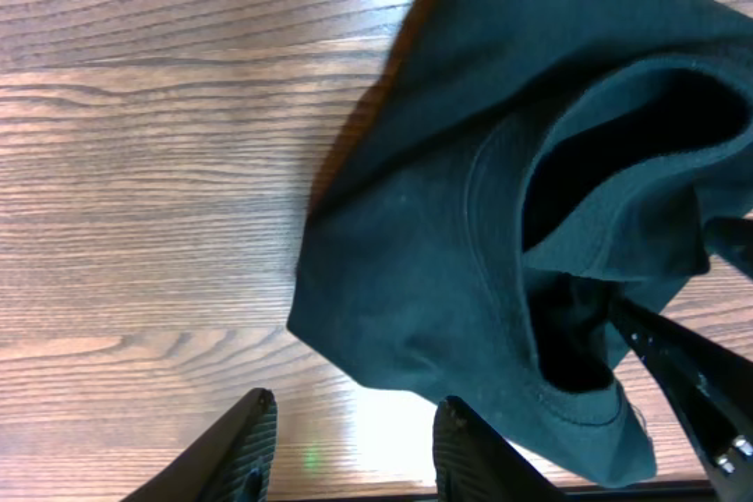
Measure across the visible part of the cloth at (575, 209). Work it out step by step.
True span: about 16.6 cm
Opposite edges: (377, 119), (707, 269)
Apparent span = sqrt((707 - 377)^2 + (269 - 119)^2) = 362 px
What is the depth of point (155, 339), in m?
0.295
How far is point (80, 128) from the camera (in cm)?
21.9
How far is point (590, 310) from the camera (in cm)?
22.1
